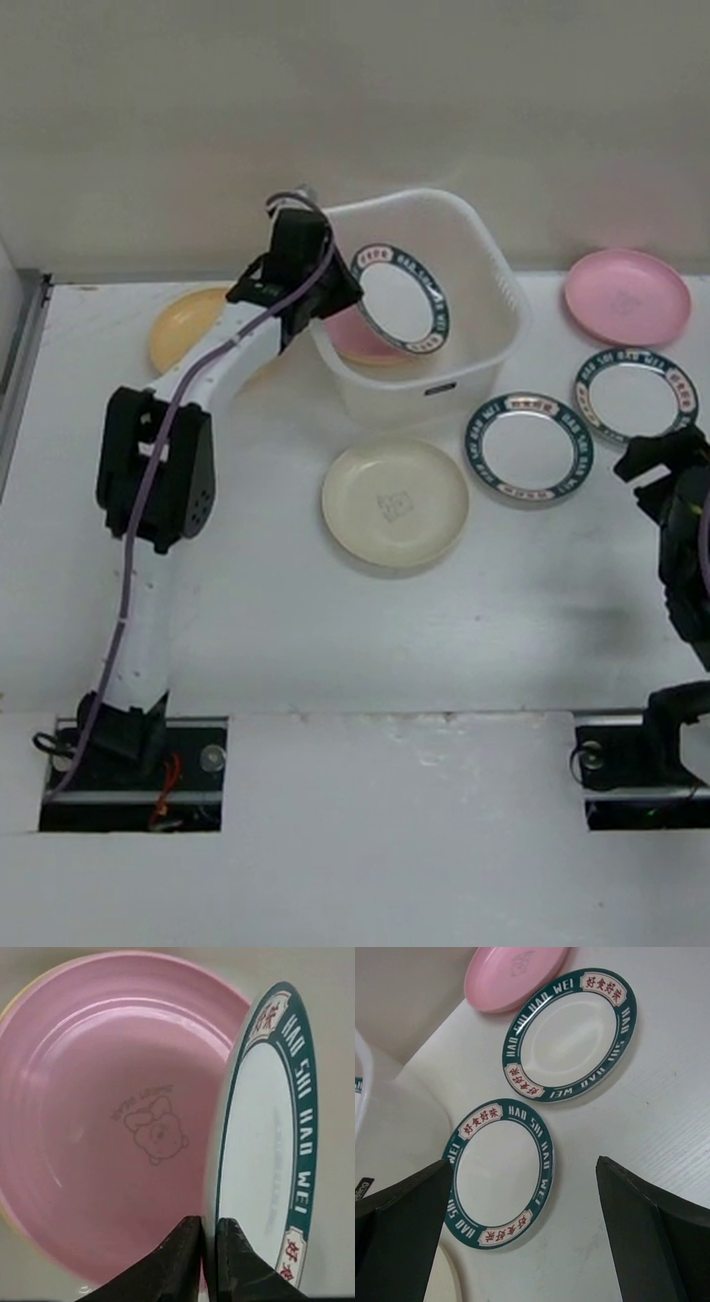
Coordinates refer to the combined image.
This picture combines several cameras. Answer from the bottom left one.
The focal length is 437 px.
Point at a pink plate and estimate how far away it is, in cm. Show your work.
Pixel: (109, 1118)
Edge pixels: (61, 1264), (132, 954)
Span in the image = sqrt((132 - 61)^2 + (1264 - 954)^2) = 318 px
Real span: about 16.7 cm
Depth = focal length * real span / span in the image = 437 * 16.7 / 318 = 22.9 cm
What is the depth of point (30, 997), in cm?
21.4
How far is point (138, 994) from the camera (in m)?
0.245
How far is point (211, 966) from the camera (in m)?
0.271
